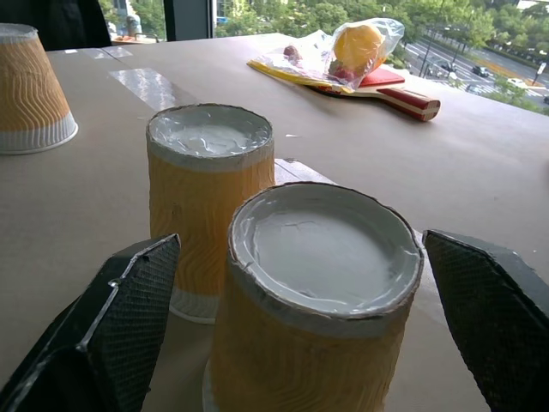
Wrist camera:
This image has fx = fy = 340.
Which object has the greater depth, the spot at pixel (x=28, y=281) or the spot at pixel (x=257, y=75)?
The spot at pixel (x=257, y=75).
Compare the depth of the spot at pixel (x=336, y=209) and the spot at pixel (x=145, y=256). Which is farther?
The spot at pixel (x=336, y=209).
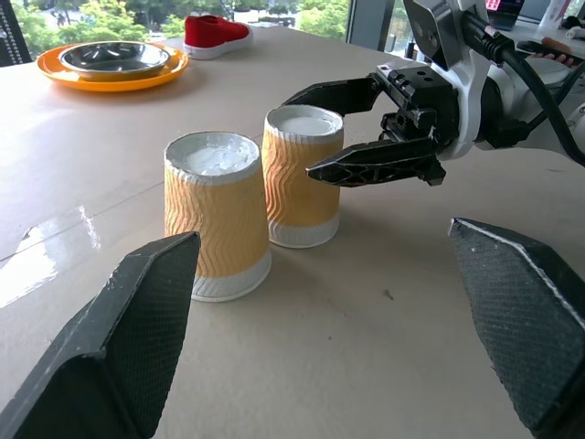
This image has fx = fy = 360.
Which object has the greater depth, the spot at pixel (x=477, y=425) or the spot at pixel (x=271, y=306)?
The spot at pixel (x=271, y=306).
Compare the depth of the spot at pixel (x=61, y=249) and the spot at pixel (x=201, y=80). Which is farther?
The spot at pixel (x=201, y=80).
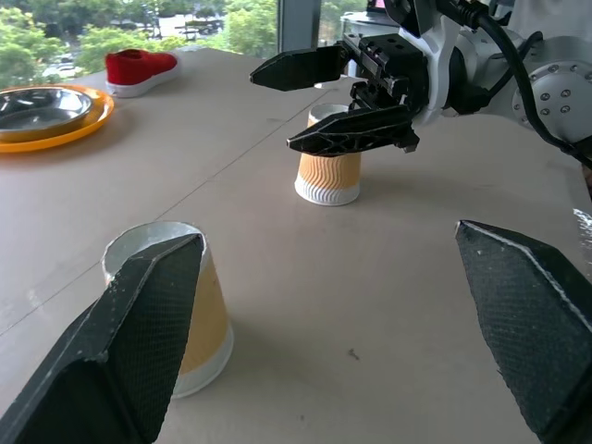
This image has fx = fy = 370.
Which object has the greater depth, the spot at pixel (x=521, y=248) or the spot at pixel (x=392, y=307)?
The spot at pixel (x=392, y=307).
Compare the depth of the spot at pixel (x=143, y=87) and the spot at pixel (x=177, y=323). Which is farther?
The spot at pixel (x=143, y=87).
